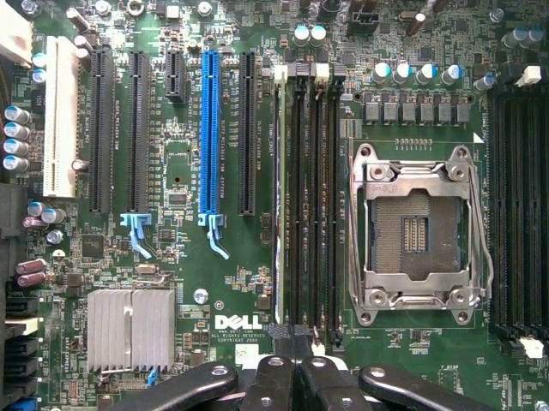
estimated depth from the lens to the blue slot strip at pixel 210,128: 18.8 cm
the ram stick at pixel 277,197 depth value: 19.1 cm
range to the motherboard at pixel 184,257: 19.2 cm
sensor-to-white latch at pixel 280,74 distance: 17.7 cm
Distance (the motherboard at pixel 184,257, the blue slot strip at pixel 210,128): 7.4 cm
